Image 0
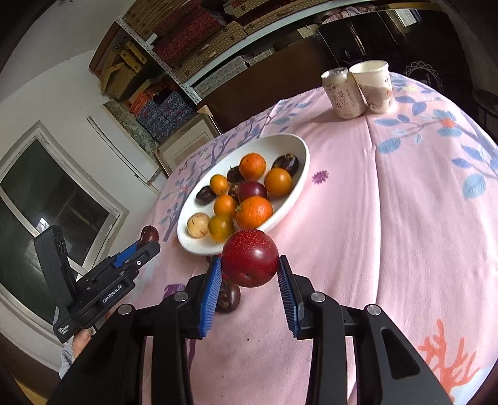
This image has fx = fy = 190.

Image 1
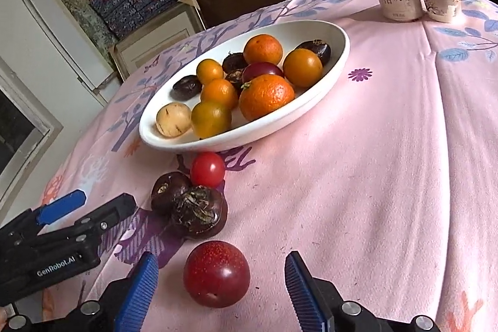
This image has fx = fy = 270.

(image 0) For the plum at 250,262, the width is 3 centimetres.
